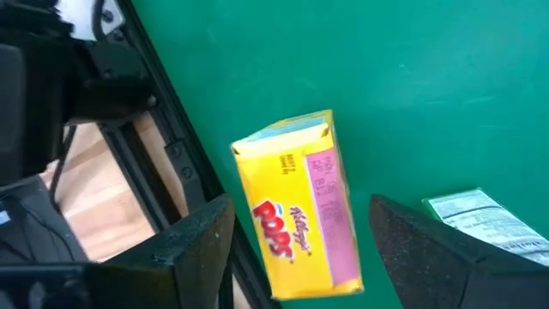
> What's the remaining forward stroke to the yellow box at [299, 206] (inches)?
0.5 inches.
